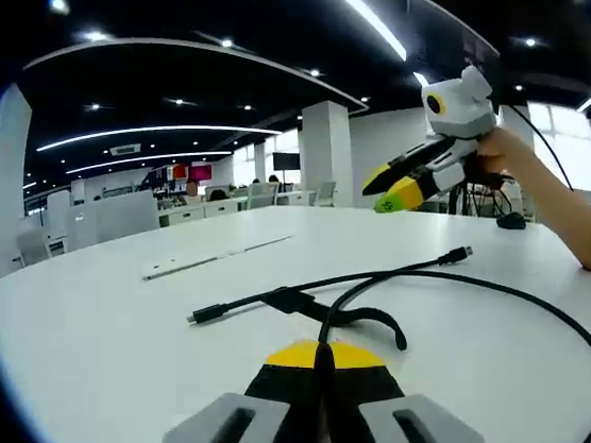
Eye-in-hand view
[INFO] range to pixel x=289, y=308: 18.4 centimeters
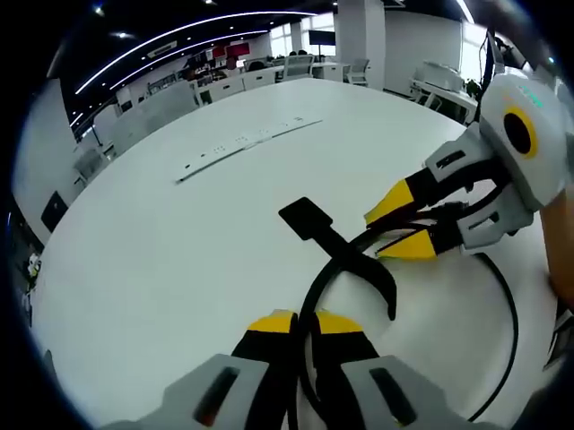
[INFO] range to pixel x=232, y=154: 28.4 centimeters
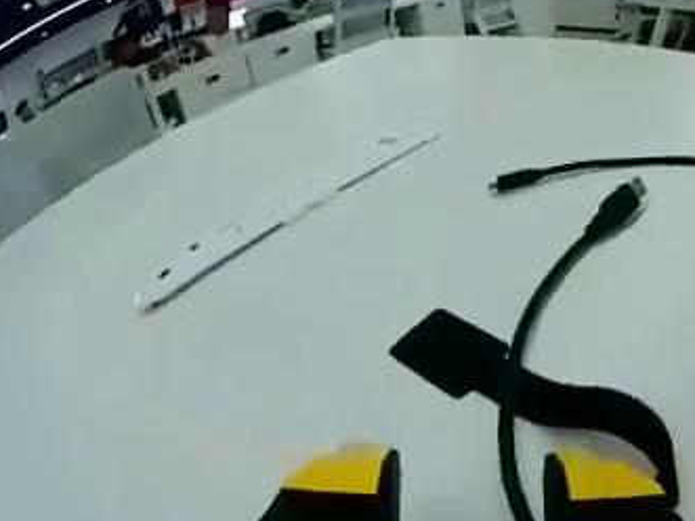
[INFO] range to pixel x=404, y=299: 23.0 centimeters
